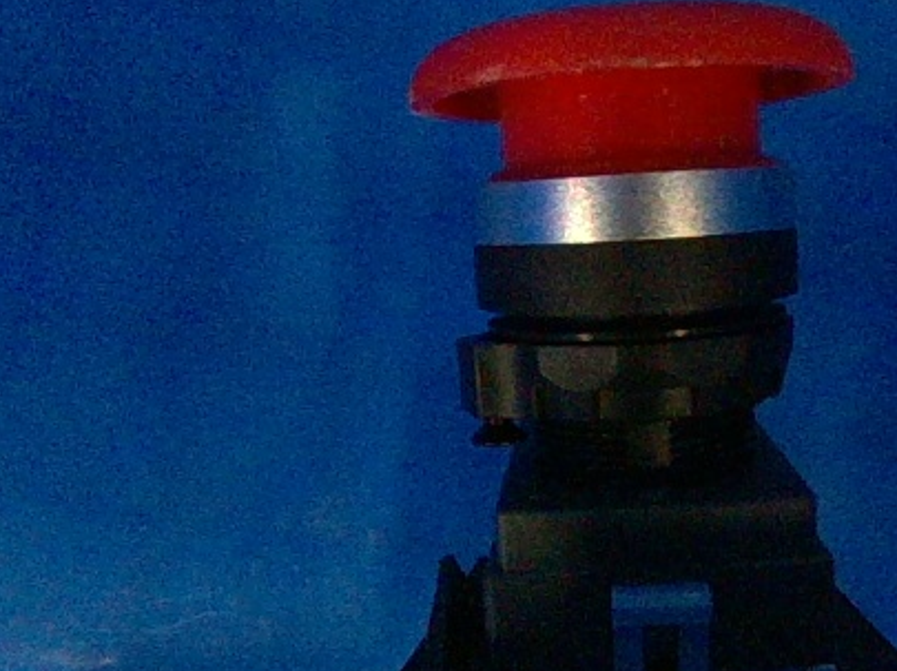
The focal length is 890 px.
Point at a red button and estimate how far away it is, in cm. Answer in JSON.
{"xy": [652, 83], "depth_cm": 7.3}
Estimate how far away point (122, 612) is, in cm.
12.9
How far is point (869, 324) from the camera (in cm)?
14.1
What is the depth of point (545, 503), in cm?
7.6
